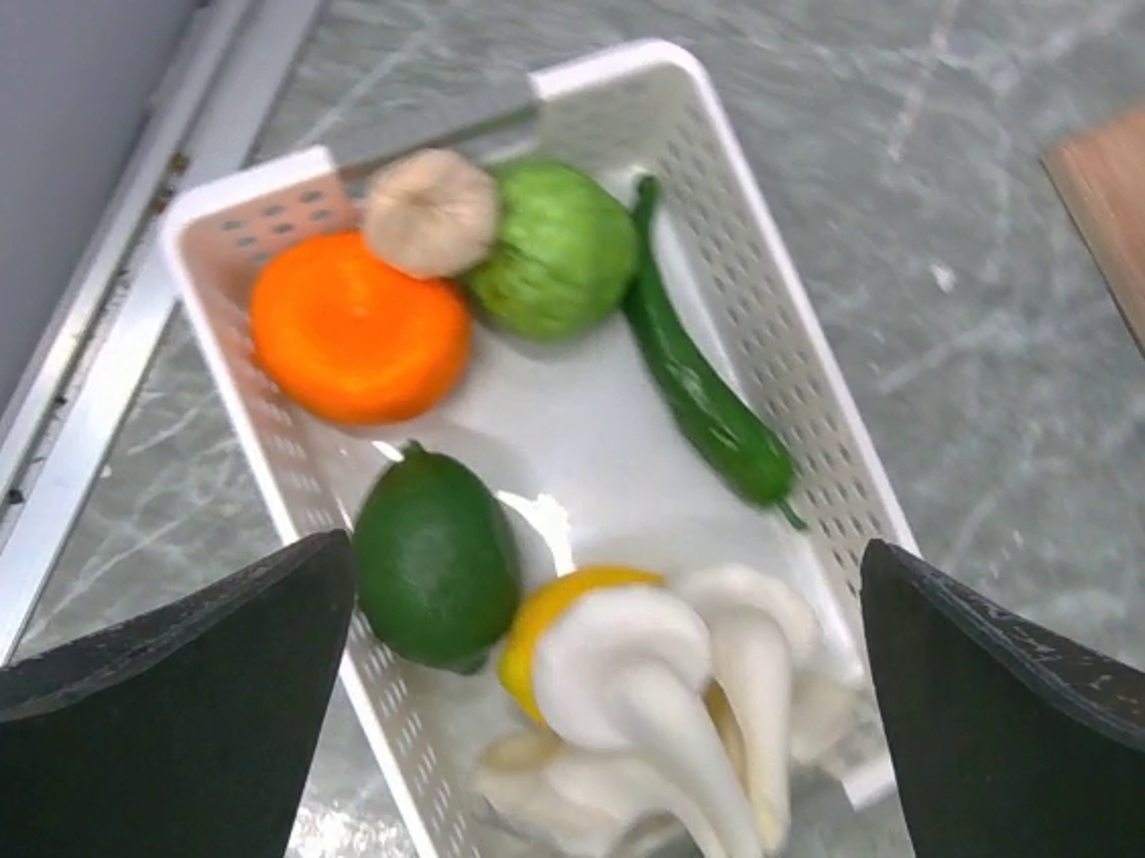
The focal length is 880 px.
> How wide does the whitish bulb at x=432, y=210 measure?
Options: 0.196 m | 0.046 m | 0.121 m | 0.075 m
0.046 m
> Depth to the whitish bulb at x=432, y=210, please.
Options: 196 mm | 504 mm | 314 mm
314 mm
